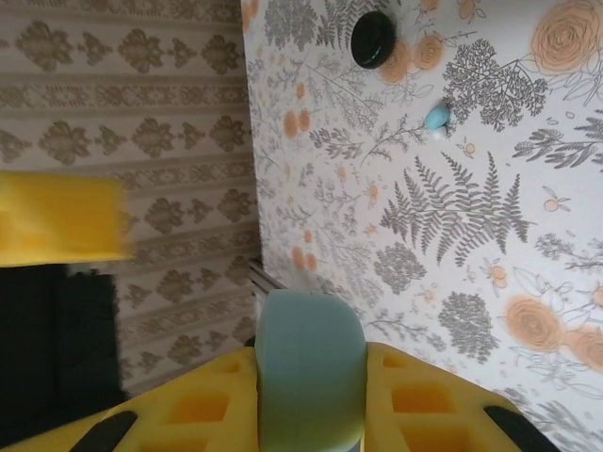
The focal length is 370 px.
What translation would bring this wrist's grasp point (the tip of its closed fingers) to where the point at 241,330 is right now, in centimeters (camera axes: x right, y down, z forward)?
(-13.9, 19.4, 71.7)

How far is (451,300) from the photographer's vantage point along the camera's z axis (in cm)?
33.2

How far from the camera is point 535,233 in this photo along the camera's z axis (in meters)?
0.26

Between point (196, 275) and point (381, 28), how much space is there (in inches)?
22.40

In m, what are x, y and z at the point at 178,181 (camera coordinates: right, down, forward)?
(-0.234, -0.083, 0.683)

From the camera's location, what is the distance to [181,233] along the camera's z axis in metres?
0.70

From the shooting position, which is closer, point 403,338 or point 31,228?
point 31,228

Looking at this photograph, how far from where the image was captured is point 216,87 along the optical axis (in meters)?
0.68

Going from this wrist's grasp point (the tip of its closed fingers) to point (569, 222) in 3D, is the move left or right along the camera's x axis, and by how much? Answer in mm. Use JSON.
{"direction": "right", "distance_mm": 171}

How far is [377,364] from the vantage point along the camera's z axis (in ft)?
0.26

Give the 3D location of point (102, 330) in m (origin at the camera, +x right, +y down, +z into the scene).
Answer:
(-0.084, 0.043, 0.151)

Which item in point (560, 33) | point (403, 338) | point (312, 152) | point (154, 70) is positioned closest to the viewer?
point (560, 33)

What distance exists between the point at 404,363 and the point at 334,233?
15.79 inches

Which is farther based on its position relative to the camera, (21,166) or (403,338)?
(21,166)

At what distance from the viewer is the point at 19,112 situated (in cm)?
54.7

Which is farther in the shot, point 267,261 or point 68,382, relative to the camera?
point 267,261

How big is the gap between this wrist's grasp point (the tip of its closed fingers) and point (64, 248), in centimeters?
7.2

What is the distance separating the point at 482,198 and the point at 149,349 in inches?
26.40

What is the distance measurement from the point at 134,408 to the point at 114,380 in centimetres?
10.2

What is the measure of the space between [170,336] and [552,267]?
2.228ft

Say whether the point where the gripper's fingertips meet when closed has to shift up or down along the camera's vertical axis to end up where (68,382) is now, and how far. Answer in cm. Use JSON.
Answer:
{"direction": "down", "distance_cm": 2.5}

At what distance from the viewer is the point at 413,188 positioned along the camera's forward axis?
0.35 m

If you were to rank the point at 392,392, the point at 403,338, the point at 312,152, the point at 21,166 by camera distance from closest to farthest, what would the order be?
the point at 392,392 < the point at 403,338 < the point at 312,152 < the point at 21,166

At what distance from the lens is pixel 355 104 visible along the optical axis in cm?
40.0

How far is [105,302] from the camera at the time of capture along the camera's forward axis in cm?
15.4

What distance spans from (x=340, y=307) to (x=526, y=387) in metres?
0.27

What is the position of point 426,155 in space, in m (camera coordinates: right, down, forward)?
(0.109, -0.062, 0.328)
